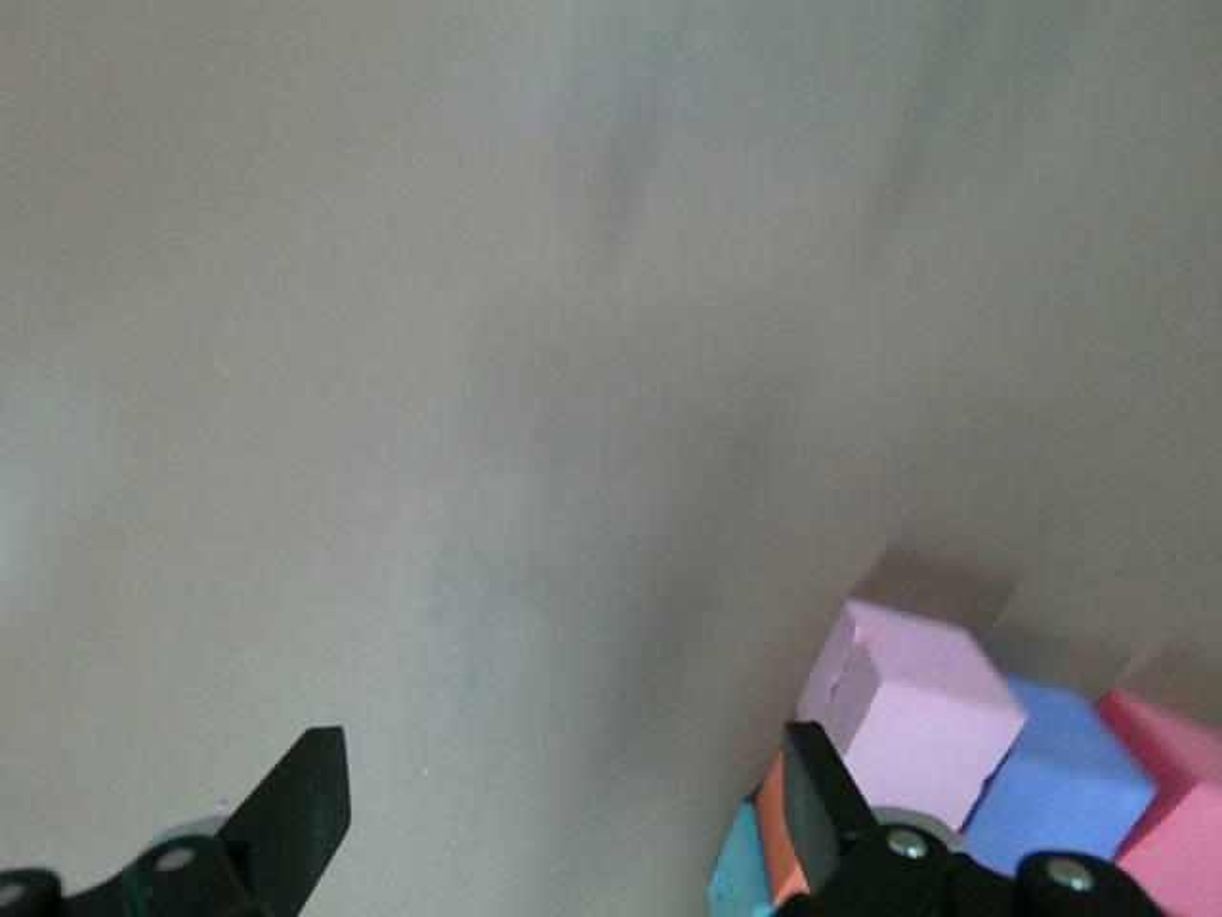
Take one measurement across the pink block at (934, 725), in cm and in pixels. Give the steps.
Actual size ≈ 8.2 cm
Edge pixels: (816, 666), (1002, 759)
Apparent size = √((1002 − 816)² + (759 − 666)²) = 208 px
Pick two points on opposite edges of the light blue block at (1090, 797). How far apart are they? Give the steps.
Actual size ≈ 6.2 cm
Edge pixels: (997, 771), (1142, 812)
Apparent size = √((1142 − 997)² + (812 − 771)²) = 151 px
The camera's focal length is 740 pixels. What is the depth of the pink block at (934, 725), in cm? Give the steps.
Distance = focal length × actual size / apparent size = 740 × 8.2 / 208 = 29.2 cm
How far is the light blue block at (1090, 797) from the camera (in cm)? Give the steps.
Distance = focal length × actual size / apparent size = 740 × 6.2 / 151 = 30.4 cm
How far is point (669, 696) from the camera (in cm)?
35.7
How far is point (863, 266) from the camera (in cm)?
28.1
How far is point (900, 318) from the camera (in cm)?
28.8
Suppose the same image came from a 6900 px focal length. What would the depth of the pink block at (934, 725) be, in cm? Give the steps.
Distance = focal length × actual size / apparent size = 6900 × 8.2 / 208 = 272.0 cm
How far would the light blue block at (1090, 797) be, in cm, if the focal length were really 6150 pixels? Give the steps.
Distance = focal length × actual size / apparent size = 6150 × 6.2 / 151 = 252.5 cm
